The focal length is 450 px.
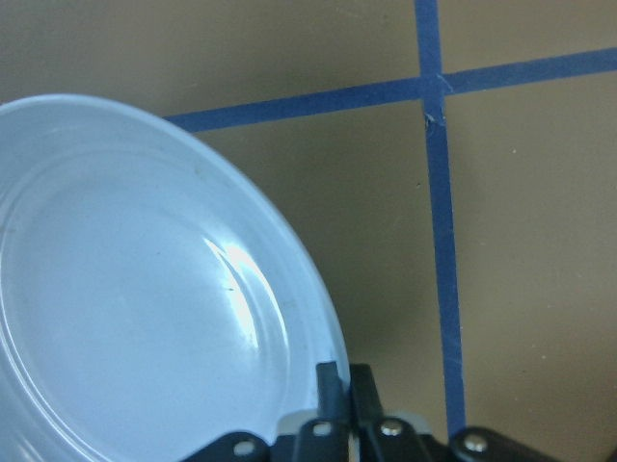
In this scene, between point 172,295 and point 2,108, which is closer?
point 2,108

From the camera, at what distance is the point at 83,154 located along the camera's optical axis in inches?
6.56

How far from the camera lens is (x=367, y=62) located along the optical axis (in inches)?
8.32

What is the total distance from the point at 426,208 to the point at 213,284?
0.361 ft

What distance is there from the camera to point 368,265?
0.761ft

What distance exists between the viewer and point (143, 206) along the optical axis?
6.84 inches

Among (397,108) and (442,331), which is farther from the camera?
(442,331)

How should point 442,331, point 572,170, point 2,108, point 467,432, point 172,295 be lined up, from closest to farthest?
point 467,432
point 2,108
point 172,295
point 572,170
point 442,331

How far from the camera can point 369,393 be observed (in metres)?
0.135

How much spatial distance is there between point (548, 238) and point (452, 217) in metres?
0.046

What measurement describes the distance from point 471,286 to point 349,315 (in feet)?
0.213

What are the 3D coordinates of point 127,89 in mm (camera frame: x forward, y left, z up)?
(231, 97, 72)

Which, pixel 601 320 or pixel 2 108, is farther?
pixel 601 320

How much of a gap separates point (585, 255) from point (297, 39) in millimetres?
174

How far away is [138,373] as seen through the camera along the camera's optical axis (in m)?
0.194

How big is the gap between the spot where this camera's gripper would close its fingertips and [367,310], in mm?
81

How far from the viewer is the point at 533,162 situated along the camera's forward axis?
0.688 ft

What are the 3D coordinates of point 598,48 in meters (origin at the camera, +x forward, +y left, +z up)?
(0.196, -0.126, 0.080)

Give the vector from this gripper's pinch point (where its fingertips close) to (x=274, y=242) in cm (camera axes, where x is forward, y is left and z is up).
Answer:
(0.7, 2.6, 5.5)

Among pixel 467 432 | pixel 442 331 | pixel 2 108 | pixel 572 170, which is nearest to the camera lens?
pixel 467 432

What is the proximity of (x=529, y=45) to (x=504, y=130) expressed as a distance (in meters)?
0.038

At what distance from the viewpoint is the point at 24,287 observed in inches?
7.53

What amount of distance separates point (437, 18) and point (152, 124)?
5.34 inches

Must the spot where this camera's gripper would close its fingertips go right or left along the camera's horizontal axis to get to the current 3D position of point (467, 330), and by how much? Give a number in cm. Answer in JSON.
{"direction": "right", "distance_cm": 6.9}

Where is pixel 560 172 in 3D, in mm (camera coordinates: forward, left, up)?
(209, -116, 26)

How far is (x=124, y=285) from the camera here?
186 millimetres

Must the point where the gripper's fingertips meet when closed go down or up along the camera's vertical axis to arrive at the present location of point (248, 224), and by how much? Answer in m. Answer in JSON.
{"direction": "up", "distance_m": 0.061}
